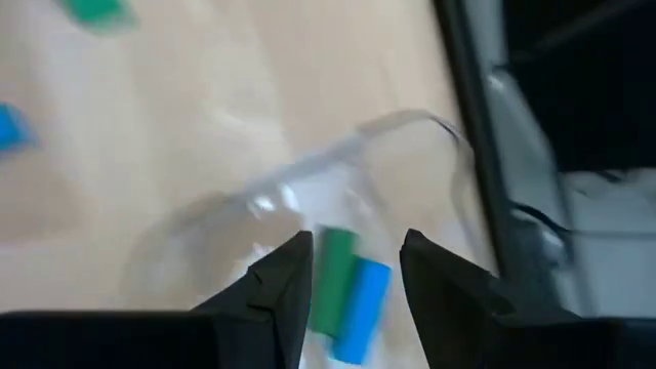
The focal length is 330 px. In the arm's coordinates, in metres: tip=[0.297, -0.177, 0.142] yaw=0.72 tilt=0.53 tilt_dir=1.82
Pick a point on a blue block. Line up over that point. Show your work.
Blue block: pixel (364, 312)
Going straight down, the gripper lands at: (296, 230)
Error right in the picture ≈ 0.049 m
Error up in the picture ≈ -0.059 m
Picture right, in the arm's axes = (cos(yaw), sin(yaw)) = (cos(0.72), sin(0.72)) = (0.752, 0.659)
Picture up, in the arm's axes = (-sin(yaw), cos(yaw)) = (-0.659, 0.752)
Move = error right × picture right + error up × picture up = 0.049 × (0.752, 0.659) + (-0.059) × (-0.659, 0.752) = (0.076, -0.012) m
New position = tip + move = (0.297, -0.177) + (0.076, -0.012) = (0.373, -0.189) m
Distance to move = √(0.076² + (-0.012)²) = 0.077 m
Lined up already (within 0.02 m)? 0.077 ≥ 0.02, so no
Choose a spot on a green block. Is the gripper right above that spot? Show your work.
Green block: pixel (333, 279)
Going straight down, the gripper lands at: (296, 230)
Error right in the picture ≈ 0.026 m
Error up in the picture ≈ -0.035 m
Picture right, in the arm's axes = (cos(yaw), sin(yaw)) = (cos(0.72), sin(0.72)) = (0.752, 0.659)
Picture up, in the arm's axes = (-sin(yaw), cos(yaw)) = (-0.659, 0.752)
Move = error right × picture right + error up × picture up = 0.026 × (0.752, 0.659) + (-0.035) × (-0.659, 0.752) = (0.043, -0.009) m
New position = tip + move = (0.297, -0.177) + (0.043, -0.009) = (0.340, -0.186) m
Distance to move = √(0.043² + (-0.009)²) = 0.044 m
Lined up (within 0.02 m)? 0.044 ≥ 0.02, so no
